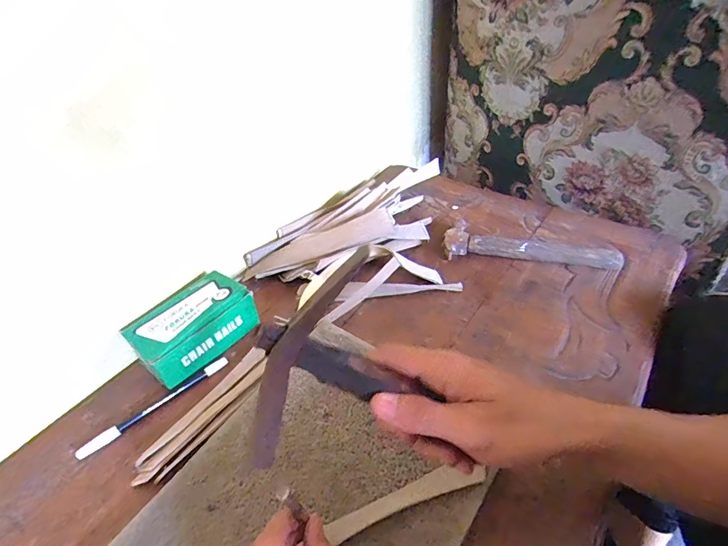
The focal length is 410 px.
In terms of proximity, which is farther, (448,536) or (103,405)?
(103,405)

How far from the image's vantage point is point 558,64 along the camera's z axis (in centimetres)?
53.9

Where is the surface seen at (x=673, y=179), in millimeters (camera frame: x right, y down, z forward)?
(392, -119, 523)

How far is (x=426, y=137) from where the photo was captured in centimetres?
81.7

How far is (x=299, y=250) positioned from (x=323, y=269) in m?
0.05

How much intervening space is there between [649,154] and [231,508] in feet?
2.00

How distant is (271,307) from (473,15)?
1.651 feet

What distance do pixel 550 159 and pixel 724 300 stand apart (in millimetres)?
290

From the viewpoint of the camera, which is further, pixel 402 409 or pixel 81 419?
pixel 81 419

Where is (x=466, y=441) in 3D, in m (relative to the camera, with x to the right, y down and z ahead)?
(0.057, 0.094, 0.231)

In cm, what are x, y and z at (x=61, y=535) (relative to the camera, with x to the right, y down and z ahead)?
(-24.3, 21.1, 33.2)

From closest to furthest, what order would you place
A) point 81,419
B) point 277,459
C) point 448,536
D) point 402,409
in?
point 402,409 < point 448,536 < point 277,459 < point 81,419

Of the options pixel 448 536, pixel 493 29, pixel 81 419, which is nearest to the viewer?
pixel 448 536

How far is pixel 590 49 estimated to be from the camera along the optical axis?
50.8 centimetres

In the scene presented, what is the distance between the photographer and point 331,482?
1.095 ft

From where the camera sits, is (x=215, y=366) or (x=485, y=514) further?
(x=215, y=366)

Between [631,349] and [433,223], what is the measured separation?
0.964 ft

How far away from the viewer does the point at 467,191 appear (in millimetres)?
663

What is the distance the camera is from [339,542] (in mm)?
296

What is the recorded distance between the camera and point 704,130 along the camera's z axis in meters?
0.47

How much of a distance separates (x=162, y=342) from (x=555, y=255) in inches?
18.06

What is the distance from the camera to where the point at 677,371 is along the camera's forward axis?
1.349 ft

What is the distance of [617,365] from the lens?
41.0cm
